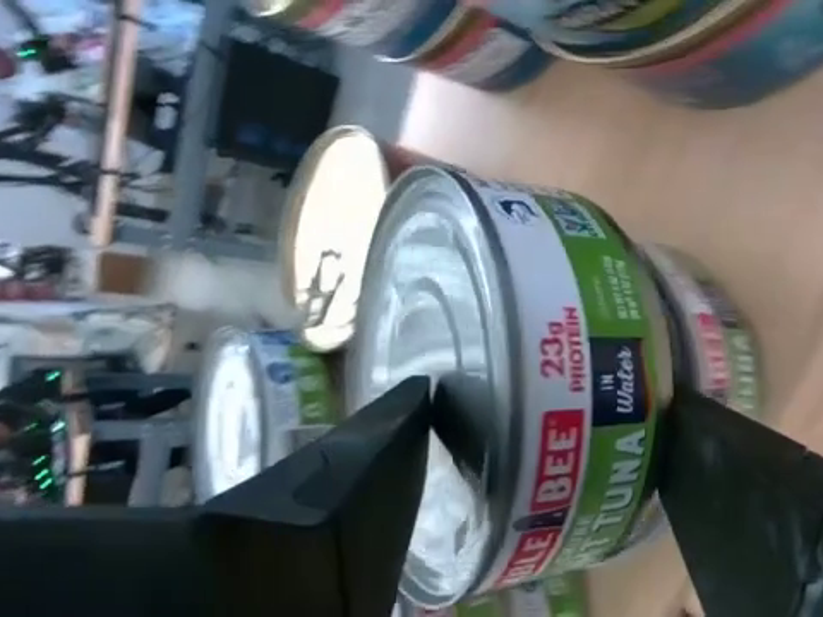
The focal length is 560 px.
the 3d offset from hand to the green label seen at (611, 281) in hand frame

1 cm to the right, 3 cm up, 0 cm back

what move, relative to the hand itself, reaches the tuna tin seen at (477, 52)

1 cm to the left, 7 cm up, 10 cm forward

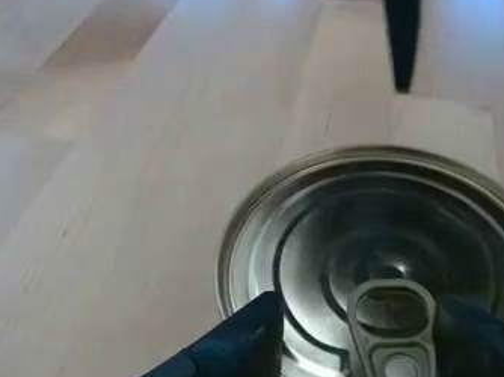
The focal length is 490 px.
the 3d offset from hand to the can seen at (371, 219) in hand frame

1 cm to the right, 1 cm up, 3 cm forward

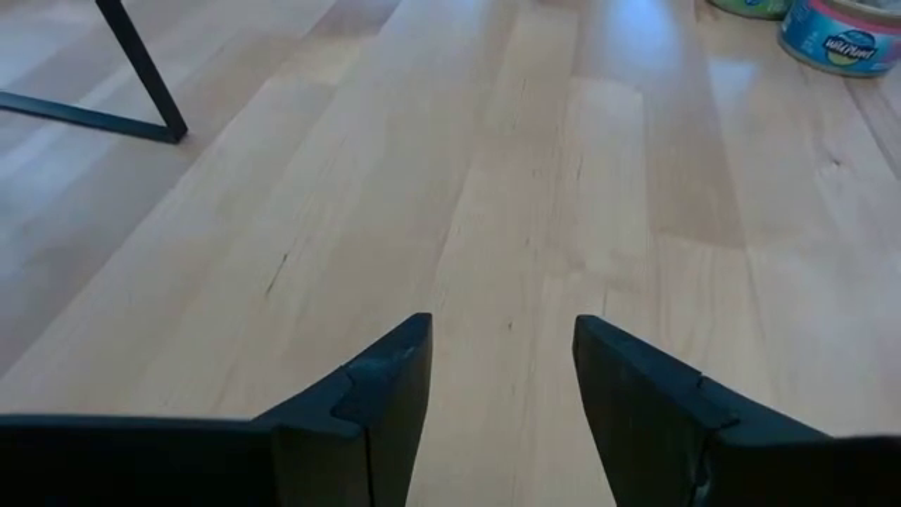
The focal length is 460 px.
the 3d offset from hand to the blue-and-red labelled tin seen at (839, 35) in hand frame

24 cm to the right, 9 cm up, 23 cm forward

